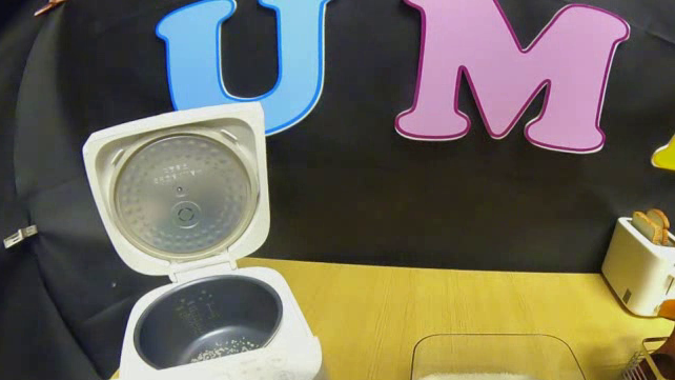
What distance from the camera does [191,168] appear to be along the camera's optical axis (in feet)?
1.358

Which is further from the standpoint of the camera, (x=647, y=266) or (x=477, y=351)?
(x=647, y=266)

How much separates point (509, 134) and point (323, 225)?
39.2 cm

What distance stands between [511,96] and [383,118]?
203 mm

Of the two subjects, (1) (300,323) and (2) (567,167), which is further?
(2) (567,167)

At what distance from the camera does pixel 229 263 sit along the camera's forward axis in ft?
1.581

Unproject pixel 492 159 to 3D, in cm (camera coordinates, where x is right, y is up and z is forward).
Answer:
(25.3, 6.6, 52.1)

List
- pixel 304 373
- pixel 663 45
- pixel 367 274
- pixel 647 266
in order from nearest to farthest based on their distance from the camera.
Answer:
pixel 304 373
pixel 663 45
pixel 647 266
pixel 367 274

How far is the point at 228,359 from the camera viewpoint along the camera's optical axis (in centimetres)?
24.7

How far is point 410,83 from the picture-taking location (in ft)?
1.592

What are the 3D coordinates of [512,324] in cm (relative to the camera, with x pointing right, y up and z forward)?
(30.6, -26.8, 49.4)

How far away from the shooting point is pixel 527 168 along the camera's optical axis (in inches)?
20.27

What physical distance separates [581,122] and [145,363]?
0.721 meters

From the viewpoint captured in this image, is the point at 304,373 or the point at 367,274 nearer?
the point at 304,373

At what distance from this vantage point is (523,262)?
616 millimetres

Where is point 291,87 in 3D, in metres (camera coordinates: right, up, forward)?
(-0.080, 0.185, 0.519)

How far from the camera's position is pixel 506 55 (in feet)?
1.391

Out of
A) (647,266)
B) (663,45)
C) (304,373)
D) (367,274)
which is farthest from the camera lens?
(367,274)

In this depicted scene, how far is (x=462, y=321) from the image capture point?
0.522 m

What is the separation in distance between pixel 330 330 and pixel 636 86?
718mm

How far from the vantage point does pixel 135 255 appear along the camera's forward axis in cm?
41.7

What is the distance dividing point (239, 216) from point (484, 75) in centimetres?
42.1

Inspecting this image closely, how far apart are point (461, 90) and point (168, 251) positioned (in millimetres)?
503
